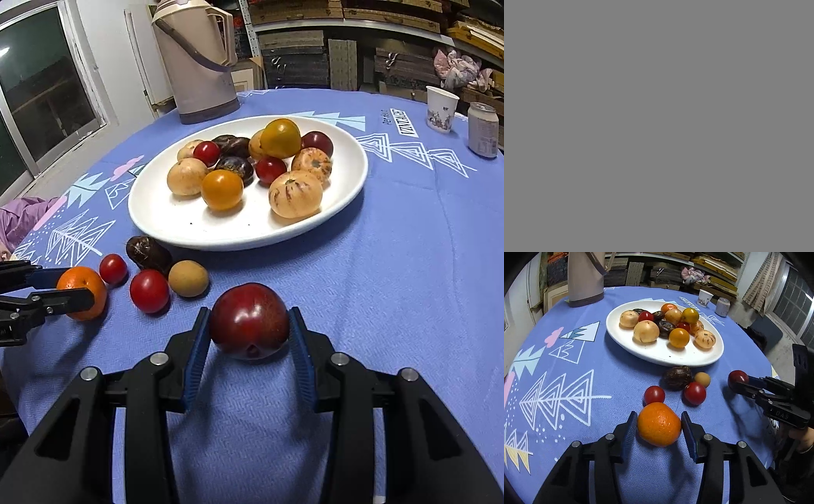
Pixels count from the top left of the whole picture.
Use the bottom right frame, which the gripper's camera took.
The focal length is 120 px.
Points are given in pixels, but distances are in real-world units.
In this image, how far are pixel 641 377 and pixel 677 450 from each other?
0.11 metres

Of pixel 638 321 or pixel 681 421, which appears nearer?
pixel 681 421

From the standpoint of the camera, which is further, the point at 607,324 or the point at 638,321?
the point at 638,321

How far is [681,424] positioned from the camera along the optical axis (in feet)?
0.37

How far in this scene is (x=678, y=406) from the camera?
0.526ft

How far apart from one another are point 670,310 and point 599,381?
0.688ft

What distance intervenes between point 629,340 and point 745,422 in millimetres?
258

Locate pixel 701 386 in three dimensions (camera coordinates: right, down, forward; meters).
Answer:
(0.058, 0.003, 0.155)

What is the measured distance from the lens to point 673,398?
0.17 metres

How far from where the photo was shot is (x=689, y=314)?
0.21 meters

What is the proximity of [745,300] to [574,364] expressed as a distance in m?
1.89

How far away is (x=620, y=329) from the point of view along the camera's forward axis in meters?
0.21

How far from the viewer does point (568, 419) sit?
117mm

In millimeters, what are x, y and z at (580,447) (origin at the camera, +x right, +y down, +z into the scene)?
(-55, 44, 61)

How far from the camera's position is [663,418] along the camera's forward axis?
4.04 inches

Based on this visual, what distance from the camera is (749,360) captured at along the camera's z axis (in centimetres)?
28.3

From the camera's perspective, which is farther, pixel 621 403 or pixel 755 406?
pixel 755 406
